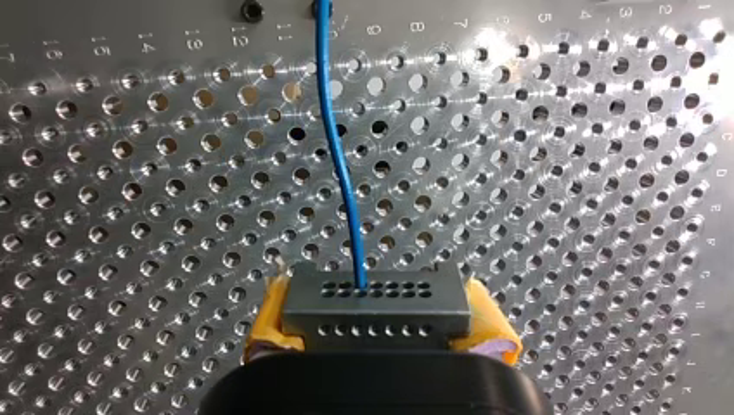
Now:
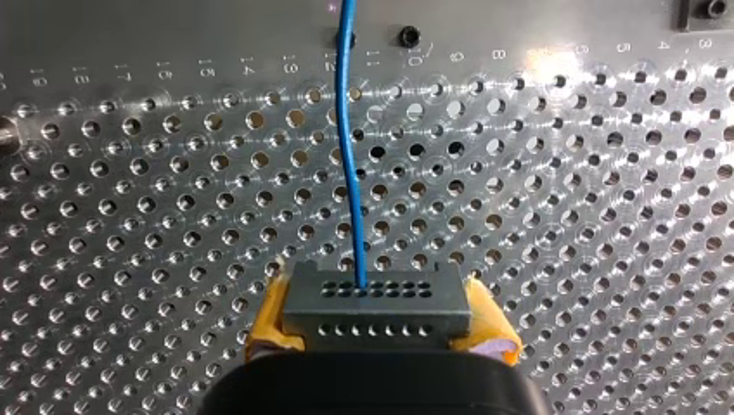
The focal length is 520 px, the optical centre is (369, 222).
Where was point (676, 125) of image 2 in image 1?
[600, 97]
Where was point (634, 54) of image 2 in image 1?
[556, 24]
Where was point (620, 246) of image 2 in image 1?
[551, 223]
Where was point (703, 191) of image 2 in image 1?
[631, 163]
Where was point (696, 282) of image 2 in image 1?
[627, 256]
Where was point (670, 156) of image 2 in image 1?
[597, 129]
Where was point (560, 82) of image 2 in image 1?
[482, 55]
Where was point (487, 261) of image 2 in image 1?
[418, 245]
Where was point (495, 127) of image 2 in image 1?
[419, 104]
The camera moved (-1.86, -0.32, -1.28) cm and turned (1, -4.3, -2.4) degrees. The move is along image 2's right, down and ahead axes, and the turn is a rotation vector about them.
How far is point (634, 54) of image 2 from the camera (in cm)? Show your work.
In image 1: (556, 24)
Lens distortion: small
With the camera's turn undone = (556, 24) rotated by (-1, 4.3, 2.4) degrees = (608, 37)
Disparity in x = 608 − 634 = -26 px
Pixels from centre = 608 − 369 = 239 px
Depth = (focal length × move right − pixels from centre × move ahead) ÷ disparity = (520 × (-1.86) − 239 × (-1.28)) ÷ (-26) = (-967.2 − (-305.92)) ÷ (-26) = -661.28 ÷ (-26) = 25.4 cm
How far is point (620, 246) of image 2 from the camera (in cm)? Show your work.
In image 1: (551, 223)
Lens distortion: small
With the camera's turn undone = (551, 223) rotated by (-1, 4.3, 2.4) degrees = (596, 241)
Disparity in x = 596 − 620 = -24 px
Pixels from centre = 596 − 369 = 227 px
Depth = (focal length × move right − pixels from centre × move ahead) ÷ disparity = (520 × (-1.86) − 227 × (-1.28)) ÷ (-24) = (-967.2 − (-290.56)) ÷ (-24) = -676.64 ÷ (-24) = 28.2 cm
